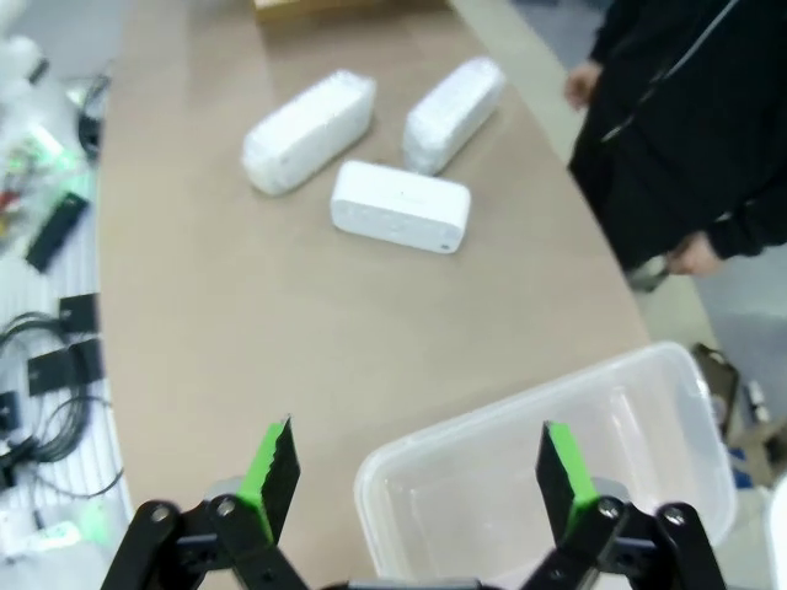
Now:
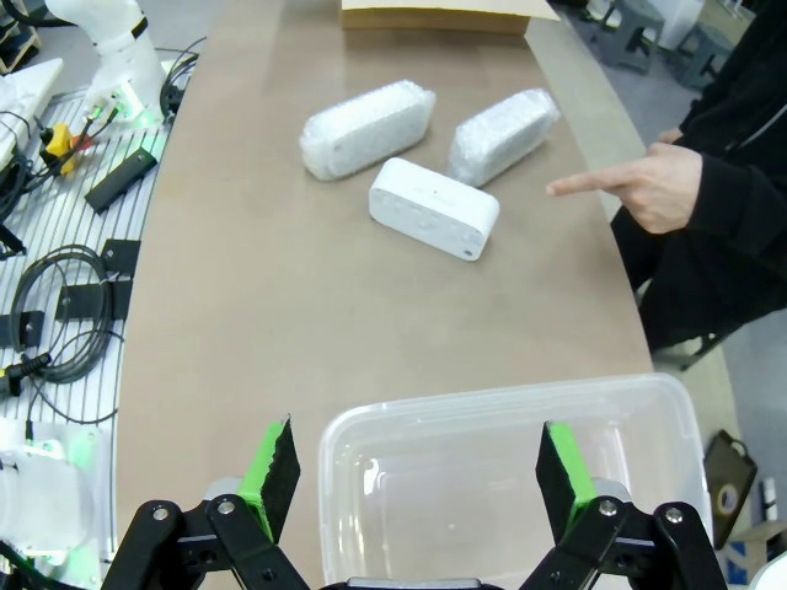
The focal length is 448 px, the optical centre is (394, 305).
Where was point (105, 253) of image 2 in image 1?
[62, 315]
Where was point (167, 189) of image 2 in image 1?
[112, 240]
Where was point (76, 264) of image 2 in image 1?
[36, 333]
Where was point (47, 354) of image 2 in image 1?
[33, 436]
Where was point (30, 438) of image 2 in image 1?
[41, 527]
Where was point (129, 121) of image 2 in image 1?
[50, 165]
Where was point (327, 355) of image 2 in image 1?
[326, 385]
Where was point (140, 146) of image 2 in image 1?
[68, 190]
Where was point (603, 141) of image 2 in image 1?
[530, 79]
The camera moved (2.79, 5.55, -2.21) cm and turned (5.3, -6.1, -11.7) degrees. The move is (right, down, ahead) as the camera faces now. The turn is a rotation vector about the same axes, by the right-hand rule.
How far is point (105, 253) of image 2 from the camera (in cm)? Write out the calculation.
Same point in image 1: (62, 315)
Lens distortion: too large to triangulate
Estimated depth: about 62.5 cm
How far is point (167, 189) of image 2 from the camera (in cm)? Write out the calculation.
Same point in image 1: (112, 240)
Lens distortion: too large to triangulate
Estimated depth: about 52.3 cm
